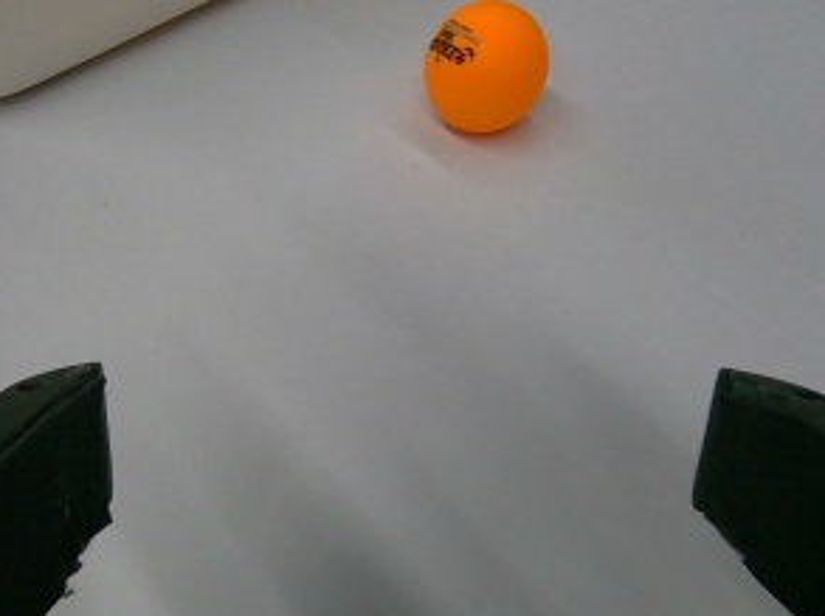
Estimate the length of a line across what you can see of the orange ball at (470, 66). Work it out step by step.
Actual size ~ 3.8 cm
Edges: (426, 66), (547, 66)
Size in the image = 547 - 426 = 121 px
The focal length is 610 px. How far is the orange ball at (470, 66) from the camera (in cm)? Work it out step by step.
Depth = focal length * actual size / size in the image = 610 * 3.8 / 121 = 19.2 cm
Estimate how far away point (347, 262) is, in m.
0.186
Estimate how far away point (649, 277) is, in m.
0.176
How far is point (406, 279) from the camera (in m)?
0.181
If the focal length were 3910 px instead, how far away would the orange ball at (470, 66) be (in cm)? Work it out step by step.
Depth = focal length * actual size / size in the image = 3910 * 3.8 / 121 = 122.8 cm
